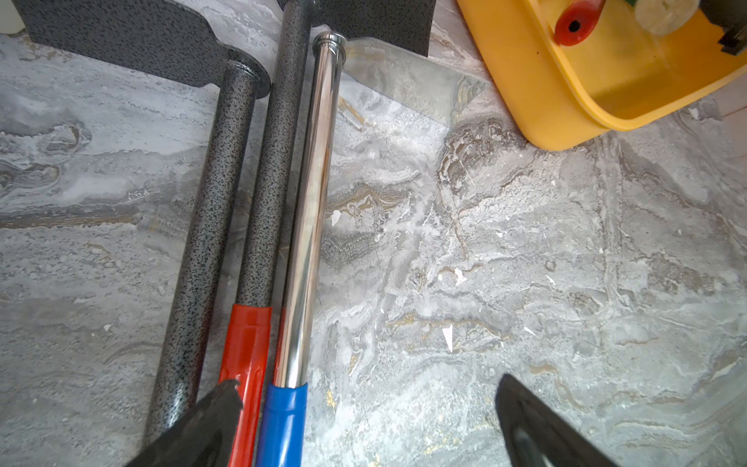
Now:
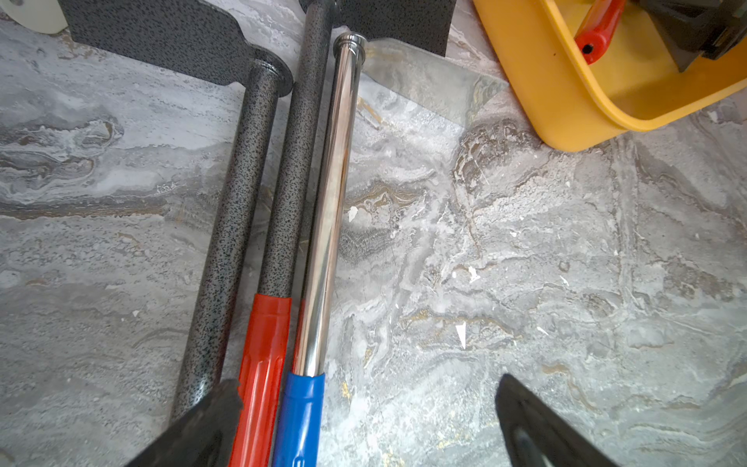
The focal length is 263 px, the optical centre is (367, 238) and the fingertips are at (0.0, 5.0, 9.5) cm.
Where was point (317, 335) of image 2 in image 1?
[299, 344]
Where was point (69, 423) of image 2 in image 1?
[36, 446]
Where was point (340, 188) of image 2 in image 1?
[320, 192]
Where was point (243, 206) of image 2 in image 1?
[218, 213]
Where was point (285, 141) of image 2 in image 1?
[263, 145]
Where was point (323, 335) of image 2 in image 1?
[306, 344]
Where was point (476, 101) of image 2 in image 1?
[460, 100]
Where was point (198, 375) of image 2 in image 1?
[172, 391]
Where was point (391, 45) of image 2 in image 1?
[373, 44]
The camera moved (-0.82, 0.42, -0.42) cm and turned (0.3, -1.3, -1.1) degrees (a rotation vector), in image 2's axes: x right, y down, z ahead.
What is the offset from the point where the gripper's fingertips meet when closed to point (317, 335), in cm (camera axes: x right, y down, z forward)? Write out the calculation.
Same point in image 1: (299, 344)
Lens distortion: small
Without the rotation = (299, 344) rotated by (-0.3, 1.3, 1.1) degrees = (303, 344)
Shift in x = 303 - 317 = -14 px
Pixels from centre = 303 - 367 = -64 px
Depth = (focal length × move right - pixels from centre × move ahead) / shift = (263 × (-0.82) - (-64) × (-0.42)) / (-14) = (-215.66 - 26.88) / (-14) = -242.54 / (-14) = 17.3 cm
Right of the camera ≈ -3.3 cm
Down from the camera ≈ 6.0 cm
From the fingertips = (right, down, depth) - fingertips = (-3.3, 6.0, 17.3) - (0.0, 5.0, 9.5) = (-3.3, 1.0, 7.8) cm
Would closing now pinch that exact spot? no
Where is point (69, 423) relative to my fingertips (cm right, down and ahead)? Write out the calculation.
Same point in image 1: (36, 446)
Lens distortion: small
Without the rotation = (36, 446) rotated by (-0.3, 1.3, 1.1) degrees = (46, 436)
Shift in x = 46 - 69 = -23 px
Pixels from centre = 46 - 367 = -321 px
Depth = (focal length × move right - pixels from centre × move ahead) / shift = (263 × (-0.82) - (-321) × (-0.42)) / (-23) = (-215.66 - 134.82) / (-23) = -350.48 / (-23) = 15.2 cm
Right of the camera ≈ -17.4 cm
Down from the camera ≈ 10.0 cm
From the fingertips = (right, down, depth) - fingertips = (-17.4, 10.0, 15.2) - (0.0, 5.0, 9.5) = (-17.4, 5.0, 5.7) cm
Would closing now pinch that exact spot? no
